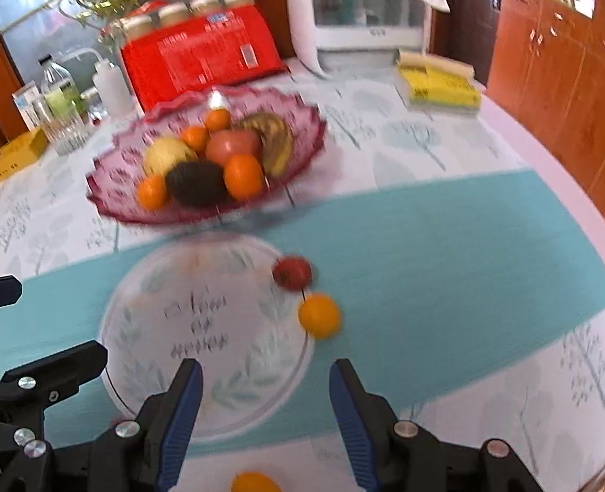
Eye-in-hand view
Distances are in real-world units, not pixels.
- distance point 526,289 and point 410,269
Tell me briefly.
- Roughly 131 mm in a straight line.
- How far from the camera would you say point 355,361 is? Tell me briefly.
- Around 240 mm.
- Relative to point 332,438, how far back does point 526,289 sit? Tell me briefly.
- Estimated 70 mm.
